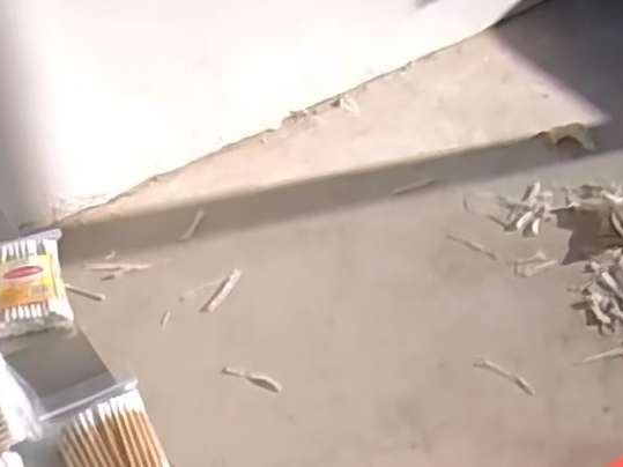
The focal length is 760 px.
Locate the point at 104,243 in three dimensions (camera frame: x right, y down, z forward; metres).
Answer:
(-0.318, 0.015, 1.162)

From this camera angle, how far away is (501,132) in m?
1.421

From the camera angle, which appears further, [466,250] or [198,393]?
[466,250]

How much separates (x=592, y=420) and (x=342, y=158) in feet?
1.917

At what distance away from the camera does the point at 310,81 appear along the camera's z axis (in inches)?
54.32

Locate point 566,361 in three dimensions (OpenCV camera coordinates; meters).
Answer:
(0.370, 0.185, 1.117)

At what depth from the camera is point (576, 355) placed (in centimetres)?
112.0

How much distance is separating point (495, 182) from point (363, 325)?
40.2 centimetres

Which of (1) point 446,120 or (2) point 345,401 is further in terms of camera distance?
(1) point 446,120

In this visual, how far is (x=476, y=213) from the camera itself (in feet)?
4.236

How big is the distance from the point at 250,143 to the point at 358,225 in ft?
0.822

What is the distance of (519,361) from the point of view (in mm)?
1110

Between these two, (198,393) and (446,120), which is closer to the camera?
(198,393)

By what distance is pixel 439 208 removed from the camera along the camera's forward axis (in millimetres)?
1290

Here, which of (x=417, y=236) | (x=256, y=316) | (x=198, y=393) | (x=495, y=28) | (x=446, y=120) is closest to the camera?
(x=198, y=393)

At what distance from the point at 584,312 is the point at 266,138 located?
0.601 meters

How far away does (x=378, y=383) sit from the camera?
41.35 inches

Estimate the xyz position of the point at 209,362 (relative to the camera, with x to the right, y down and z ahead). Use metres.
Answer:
(-0.142, 0.179, 1.055)

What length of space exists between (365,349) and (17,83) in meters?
0.605

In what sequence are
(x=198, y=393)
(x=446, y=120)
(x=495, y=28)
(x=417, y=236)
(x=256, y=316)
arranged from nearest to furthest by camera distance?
1. (x=198, y=393)
2. (x=256, y=316)
3. (x=417, y=236)
4. (x=446, y=120)
5. (x=495, y=28)

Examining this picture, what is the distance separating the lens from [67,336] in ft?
1.812

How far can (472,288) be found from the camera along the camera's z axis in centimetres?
118.4

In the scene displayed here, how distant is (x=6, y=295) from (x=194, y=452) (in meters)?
0.493
